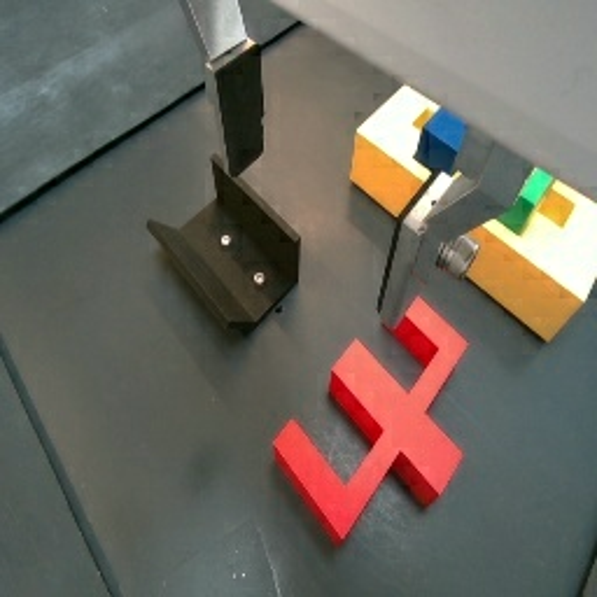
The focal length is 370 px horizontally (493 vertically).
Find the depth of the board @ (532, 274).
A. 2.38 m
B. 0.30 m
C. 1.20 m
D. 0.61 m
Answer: B
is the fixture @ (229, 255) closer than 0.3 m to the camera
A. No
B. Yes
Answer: A
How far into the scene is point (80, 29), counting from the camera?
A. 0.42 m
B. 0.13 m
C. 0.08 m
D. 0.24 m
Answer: A
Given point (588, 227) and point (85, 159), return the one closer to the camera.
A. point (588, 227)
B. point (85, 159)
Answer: A
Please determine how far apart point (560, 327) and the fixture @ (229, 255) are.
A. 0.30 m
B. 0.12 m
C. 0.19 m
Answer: A
